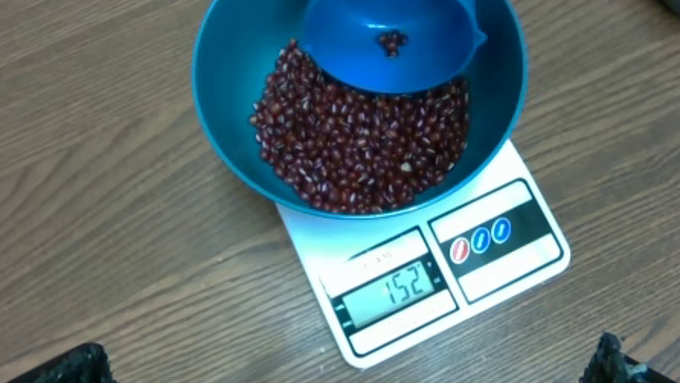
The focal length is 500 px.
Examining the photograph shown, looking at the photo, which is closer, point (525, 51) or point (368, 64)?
point (525, 51)

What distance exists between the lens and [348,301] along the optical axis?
0.966 feet

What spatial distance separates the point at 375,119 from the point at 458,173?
5.9 cm

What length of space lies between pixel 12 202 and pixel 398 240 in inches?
10.47

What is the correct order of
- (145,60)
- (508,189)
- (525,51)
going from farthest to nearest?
1. (145,60)
2. (508,189)
3. (525,51)

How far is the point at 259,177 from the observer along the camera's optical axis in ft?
0.87

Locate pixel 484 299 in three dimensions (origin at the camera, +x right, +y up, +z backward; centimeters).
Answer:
(8.6, -6.5, -29.3)

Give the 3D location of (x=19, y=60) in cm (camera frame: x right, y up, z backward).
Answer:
(-24.3, 10.0, -38.2)

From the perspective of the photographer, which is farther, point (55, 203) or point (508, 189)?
point (55, 203)

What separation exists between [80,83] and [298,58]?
17.9 centimetres

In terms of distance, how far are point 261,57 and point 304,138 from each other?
5.9 cm

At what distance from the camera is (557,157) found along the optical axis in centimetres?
33.2

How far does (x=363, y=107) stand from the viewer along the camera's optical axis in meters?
0.29

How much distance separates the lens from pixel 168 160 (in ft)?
1.14

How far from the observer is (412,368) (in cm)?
29.7

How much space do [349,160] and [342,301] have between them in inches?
3.28

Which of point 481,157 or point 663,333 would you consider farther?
point 663,333

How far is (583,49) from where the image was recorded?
14.01 inches

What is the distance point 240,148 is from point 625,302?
25.2cm

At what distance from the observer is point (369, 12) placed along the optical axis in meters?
0.27

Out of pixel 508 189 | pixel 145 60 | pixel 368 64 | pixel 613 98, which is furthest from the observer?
pixel 145 60

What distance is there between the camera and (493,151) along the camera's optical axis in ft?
0.74

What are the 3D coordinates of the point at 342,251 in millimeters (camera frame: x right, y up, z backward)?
(2, -36, -301)
